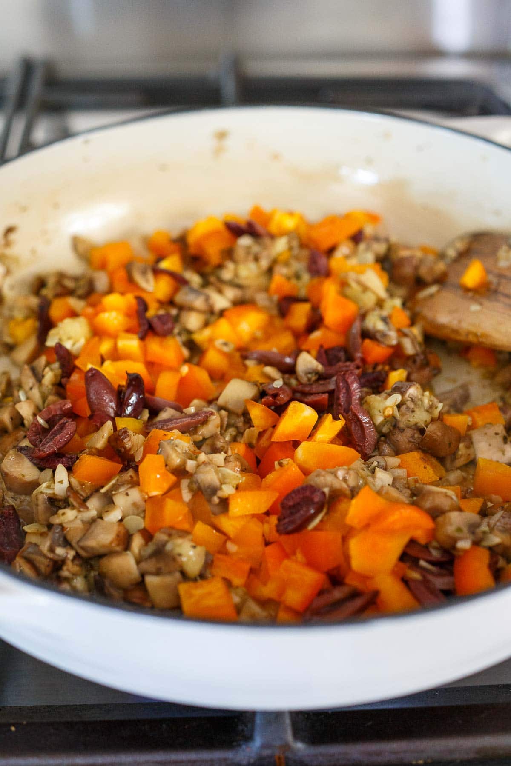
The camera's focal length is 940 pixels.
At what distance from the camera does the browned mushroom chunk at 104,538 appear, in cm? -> 41.4
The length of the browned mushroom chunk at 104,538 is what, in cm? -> 2.2
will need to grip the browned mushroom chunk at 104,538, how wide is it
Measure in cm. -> 1.6
